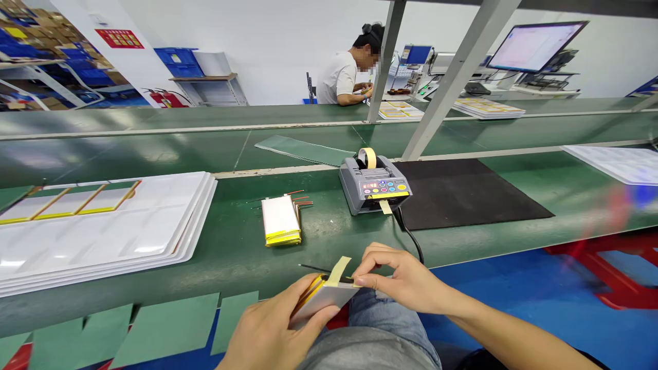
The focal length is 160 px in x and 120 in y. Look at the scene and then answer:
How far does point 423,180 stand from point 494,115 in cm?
105.2

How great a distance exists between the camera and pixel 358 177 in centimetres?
34.3

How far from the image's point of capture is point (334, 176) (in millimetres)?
531

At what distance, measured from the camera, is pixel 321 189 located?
0.487 meters

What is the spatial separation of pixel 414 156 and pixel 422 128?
0.448 ft

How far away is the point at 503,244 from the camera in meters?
0.379

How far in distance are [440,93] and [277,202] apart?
527mm

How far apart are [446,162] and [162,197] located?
893 mm

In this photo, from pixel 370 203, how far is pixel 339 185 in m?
0.175

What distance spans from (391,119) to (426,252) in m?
0.929

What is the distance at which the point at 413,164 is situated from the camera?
23.83 inches

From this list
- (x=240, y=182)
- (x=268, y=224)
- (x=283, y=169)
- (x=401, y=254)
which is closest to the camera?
(x=401, y=254)

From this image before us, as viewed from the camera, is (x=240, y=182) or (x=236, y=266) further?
(x=240, y=182)

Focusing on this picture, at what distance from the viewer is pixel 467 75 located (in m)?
0.354

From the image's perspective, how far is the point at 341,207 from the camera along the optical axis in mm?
434

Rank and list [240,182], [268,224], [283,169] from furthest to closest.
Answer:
[283,169] > [240,182] > [268,224]

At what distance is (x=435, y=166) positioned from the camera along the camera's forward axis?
23.41 inches

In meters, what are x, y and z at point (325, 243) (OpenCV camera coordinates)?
(-0.024, 0.177, 0.361)

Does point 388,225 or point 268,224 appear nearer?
point 268,224

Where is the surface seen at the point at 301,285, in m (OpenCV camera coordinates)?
(-0.037, 0.143, 0.171)

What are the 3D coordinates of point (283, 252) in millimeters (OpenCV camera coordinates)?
(-114, 195, 348)

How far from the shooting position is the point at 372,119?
2.871 feet
